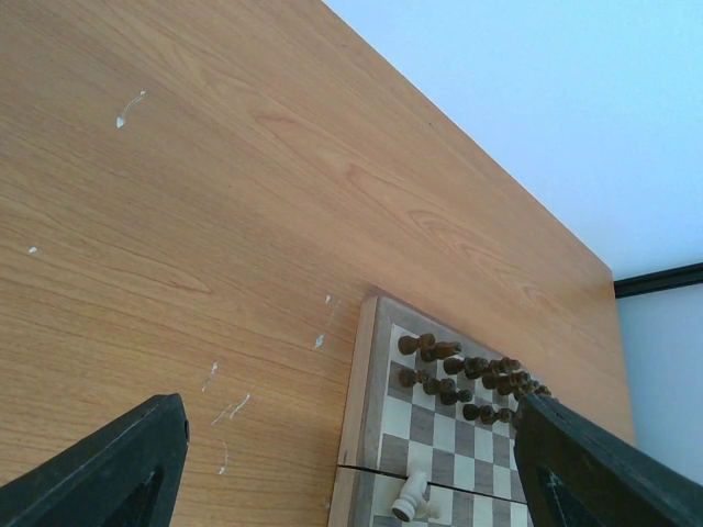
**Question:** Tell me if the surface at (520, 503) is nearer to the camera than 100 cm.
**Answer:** yes

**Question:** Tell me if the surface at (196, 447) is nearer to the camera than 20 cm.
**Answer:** no

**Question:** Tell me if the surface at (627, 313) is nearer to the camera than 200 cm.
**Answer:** yes

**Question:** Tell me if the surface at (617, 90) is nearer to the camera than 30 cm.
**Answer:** no

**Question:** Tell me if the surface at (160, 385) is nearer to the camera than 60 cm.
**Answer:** yes

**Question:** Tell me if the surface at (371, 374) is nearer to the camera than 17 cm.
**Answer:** no

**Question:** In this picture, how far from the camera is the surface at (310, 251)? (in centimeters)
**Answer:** 37.6 cm

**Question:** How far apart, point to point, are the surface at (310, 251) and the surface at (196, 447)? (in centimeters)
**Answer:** 17.7 cm

